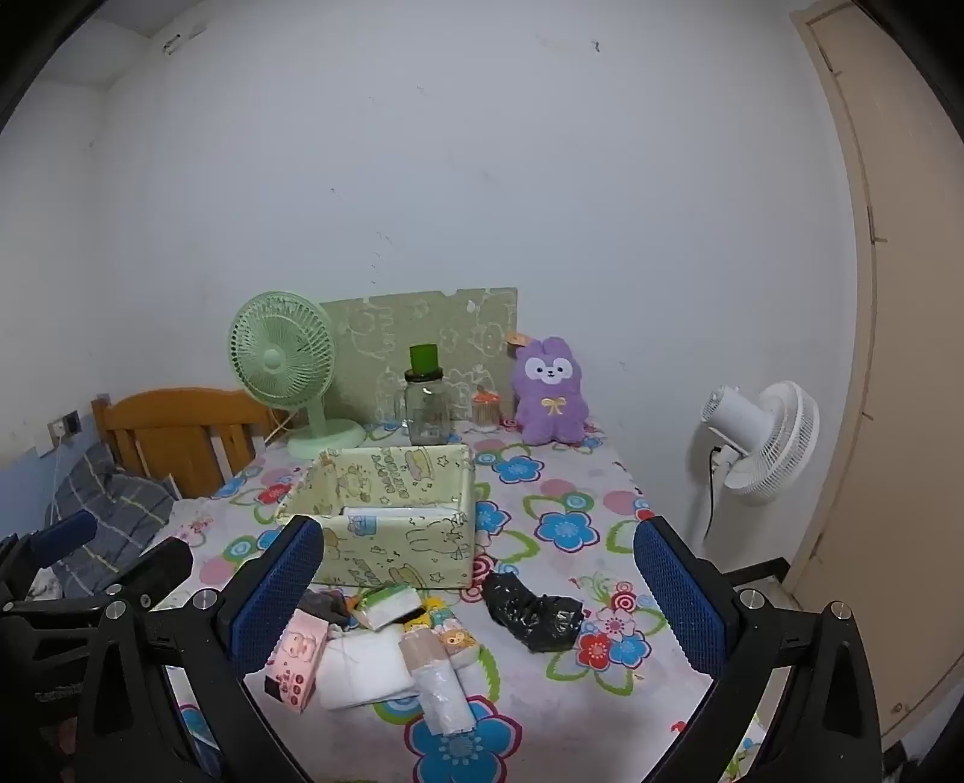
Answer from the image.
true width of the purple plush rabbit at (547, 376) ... 12 centimeters
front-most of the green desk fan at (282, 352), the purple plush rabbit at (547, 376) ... the green desk fan
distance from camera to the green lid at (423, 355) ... 65 centimeters
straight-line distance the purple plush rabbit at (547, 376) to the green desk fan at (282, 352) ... 48 centimeters
